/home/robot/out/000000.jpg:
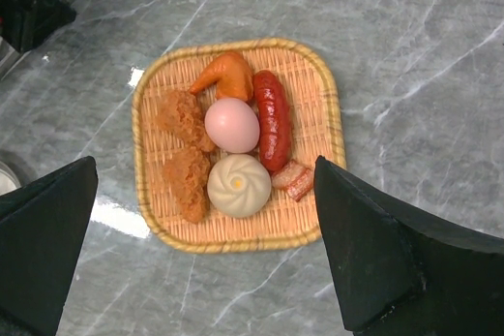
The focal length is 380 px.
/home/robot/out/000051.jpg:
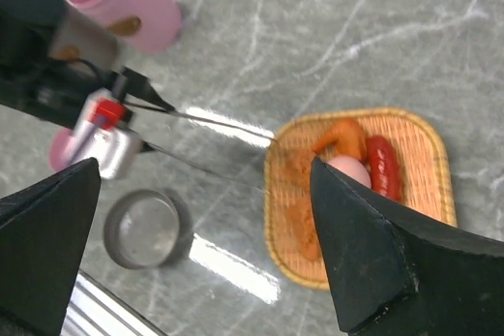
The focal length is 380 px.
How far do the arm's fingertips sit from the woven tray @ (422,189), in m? Approx. 0.342 m.
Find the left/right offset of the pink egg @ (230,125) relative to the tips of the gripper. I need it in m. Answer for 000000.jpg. Right: 0.017 m.
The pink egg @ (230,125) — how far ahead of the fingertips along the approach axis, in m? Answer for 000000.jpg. Approx. 0.135 m.
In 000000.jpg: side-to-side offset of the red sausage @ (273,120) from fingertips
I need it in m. Right: 0.057 m.
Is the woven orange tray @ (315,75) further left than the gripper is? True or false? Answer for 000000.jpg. False.
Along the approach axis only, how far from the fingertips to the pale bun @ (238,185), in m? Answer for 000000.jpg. Approx. 0.091 m.
